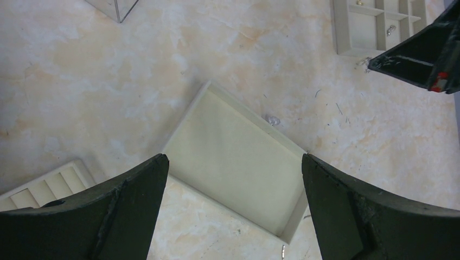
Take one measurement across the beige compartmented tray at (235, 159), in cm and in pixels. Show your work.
Actual span ≈ 13.4 cm
Edge pixels: (220, 205), (269, 125)
Span in the image = √((269 − 220)² + (205 − 125)²) = 94 px
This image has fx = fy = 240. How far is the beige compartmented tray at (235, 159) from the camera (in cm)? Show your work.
Distance = focal length × actual span / span in the image = 240 × 13.4 / 94 = 34.2 cm
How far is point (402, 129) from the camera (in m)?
0.483
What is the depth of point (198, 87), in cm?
32.3
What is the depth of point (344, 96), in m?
0.426
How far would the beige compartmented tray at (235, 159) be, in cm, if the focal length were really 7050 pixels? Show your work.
Distance = focal length × actual span / span in the image = 7050 × 13.4 / 94 = 1005.0 cm
